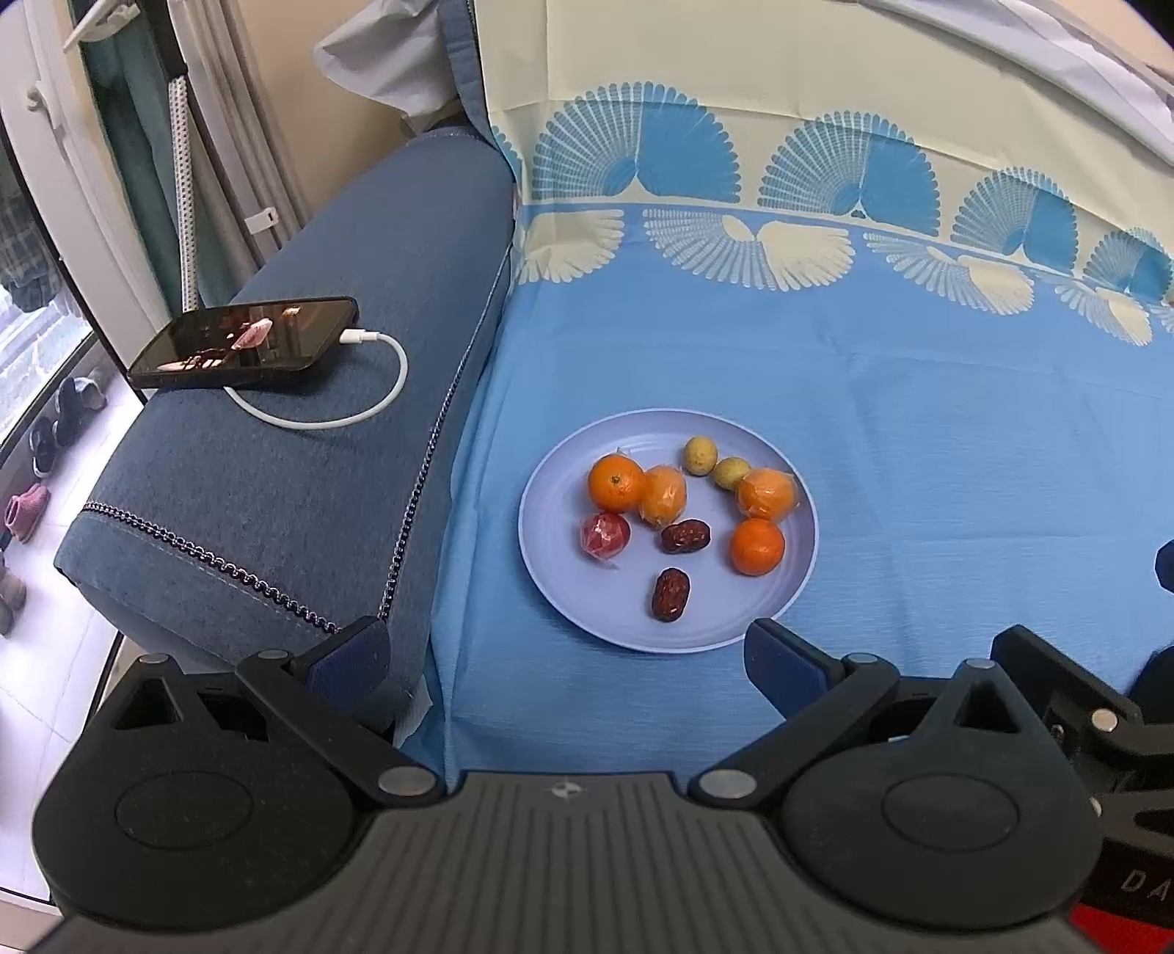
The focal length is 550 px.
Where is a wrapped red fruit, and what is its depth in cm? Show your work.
Position in the image: (606, 536)
Edge pixels: (585, 553), (622, 517)
Size in the image = √((622 - 585)² + (553 - 517)²) = 52 px
True size ≈ 3.4 cm
Distance = focal length · true size / size in the image = 550 · 3.4 / 52 = 36.0 cm
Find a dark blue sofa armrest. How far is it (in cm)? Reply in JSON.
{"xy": [294, 478], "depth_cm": 26.2}
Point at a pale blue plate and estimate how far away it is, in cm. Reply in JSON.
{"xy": [558, 588], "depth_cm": 34.7}
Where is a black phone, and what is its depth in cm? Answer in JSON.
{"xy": [246, 342], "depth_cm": 28.6}
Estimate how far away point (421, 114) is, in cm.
61.6
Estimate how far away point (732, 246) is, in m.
0.616
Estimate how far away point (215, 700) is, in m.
0.078
